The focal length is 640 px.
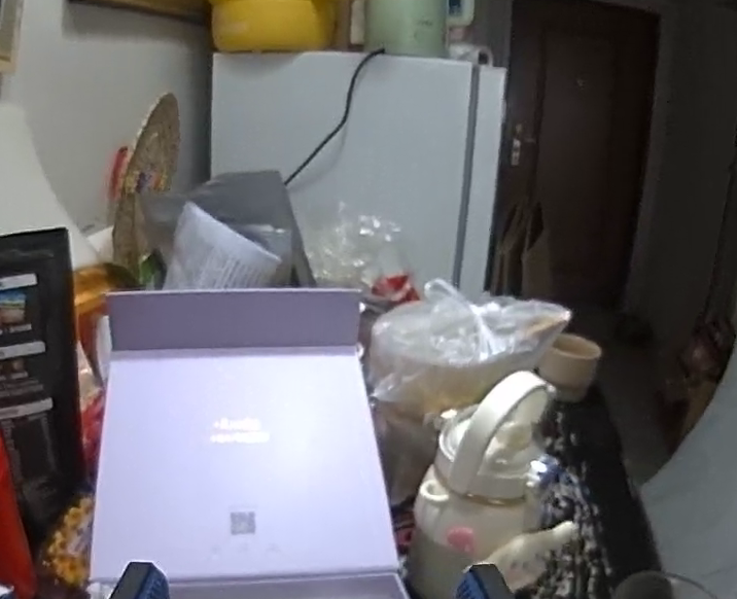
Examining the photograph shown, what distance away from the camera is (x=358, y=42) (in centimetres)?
118.9

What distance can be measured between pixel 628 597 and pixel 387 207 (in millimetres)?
839

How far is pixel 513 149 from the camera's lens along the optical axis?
3.780m

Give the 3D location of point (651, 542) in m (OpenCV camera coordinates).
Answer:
(0.295, 0.235, 0.569)

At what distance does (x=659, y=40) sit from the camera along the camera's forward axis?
3.362 meters

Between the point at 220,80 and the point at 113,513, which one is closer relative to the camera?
the point at 113,513

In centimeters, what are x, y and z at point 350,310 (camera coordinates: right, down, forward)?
(-1.6, 1.0, 56.6)

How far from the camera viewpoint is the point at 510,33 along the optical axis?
358.5 centimetres

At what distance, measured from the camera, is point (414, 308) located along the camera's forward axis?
1.950 ft

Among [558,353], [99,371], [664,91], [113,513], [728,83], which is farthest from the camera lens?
[664,91]

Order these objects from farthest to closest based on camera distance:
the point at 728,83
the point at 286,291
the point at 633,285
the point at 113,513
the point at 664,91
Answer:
the point at 633,285, the point at 664,91, the point at 728,83, the point at 286,291, the point at 113,513

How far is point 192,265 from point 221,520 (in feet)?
1.037

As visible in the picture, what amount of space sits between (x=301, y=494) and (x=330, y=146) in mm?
746

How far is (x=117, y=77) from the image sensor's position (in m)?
0.902

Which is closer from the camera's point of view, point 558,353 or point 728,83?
point 558,353

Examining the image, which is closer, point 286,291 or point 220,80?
point 286,291

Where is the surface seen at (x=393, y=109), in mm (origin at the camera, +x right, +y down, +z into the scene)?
(46, -325, 1049)

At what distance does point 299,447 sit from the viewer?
491 mm

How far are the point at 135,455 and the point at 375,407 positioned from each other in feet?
0.687

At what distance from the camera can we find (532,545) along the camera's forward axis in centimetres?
41.8

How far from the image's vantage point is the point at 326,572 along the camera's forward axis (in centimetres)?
41.6

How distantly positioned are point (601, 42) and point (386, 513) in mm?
3756

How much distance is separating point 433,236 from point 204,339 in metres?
0.638
